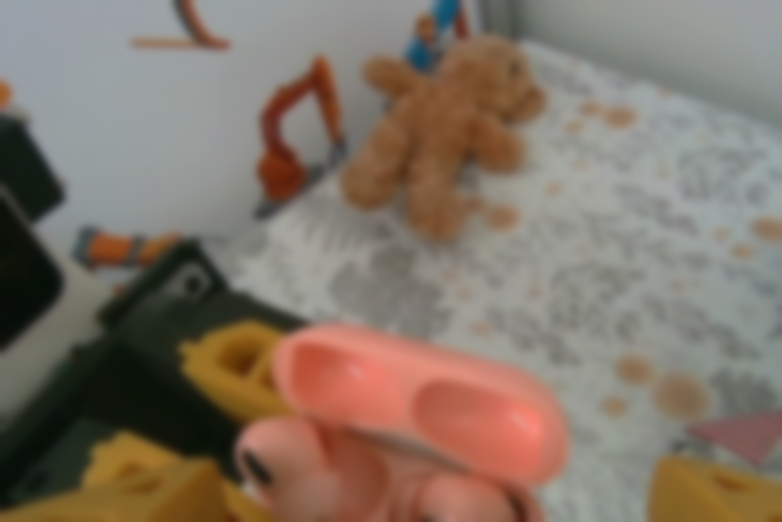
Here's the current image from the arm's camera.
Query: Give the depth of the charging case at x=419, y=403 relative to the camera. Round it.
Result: About 10 cm
